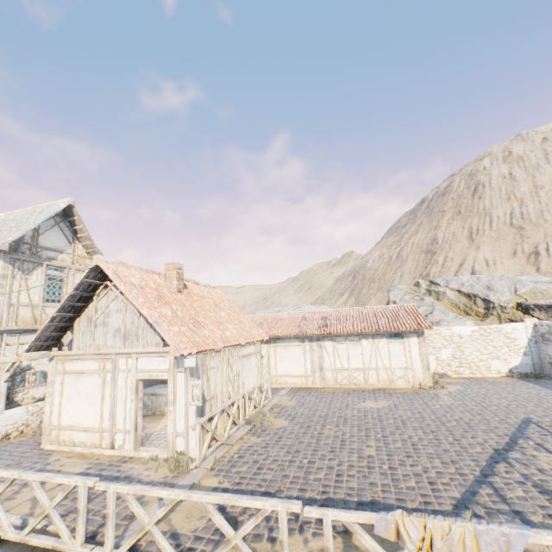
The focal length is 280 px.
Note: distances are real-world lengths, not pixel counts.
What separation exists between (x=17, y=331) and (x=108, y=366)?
543 centimetres

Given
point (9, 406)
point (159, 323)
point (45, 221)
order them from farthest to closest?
point (45, 221), point (9, 406), point (159, 323)

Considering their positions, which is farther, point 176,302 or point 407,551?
point 176,302

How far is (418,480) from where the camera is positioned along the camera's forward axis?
20.3ft

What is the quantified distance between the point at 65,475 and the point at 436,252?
58.4m

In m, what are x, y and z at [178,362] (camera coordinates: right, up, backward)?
(-2.96, -2.63, -8.36)

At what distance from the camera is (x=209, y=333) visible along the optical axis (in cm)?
982

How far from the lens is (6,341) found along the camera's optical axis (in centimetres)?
1082

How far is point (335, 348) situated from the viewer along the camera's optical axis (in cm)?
1590

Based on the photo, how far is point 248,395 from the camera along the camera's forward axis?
38.3 ft

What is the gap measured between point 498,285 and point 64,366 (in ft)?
86.7

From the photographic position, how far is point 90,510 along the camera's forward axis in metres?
5.78

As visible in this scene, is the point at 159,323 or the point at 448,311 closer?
the point at 159,323

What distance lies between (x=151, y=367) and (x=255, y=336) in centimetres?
537

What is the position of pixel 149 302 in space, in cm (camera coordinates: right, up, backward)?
(-392, -82, -856)

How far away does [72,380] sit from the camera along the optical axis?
936 centimetres

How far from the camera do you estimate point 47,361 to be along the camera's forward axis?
12.2m

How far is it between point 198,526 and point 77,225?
14.0 metres

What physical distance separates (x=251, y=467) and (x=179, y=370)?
130 inches

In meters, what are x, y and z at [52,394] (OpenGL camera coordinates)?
(-7.67, -4.06, -9.45)

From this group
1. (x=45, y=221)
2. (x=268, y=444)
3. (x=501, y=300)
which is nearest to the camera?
(x=268, y=444)

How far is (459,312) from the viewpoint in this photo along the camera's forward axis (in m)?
21.1

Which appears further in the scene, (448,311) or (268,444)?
(448,311)
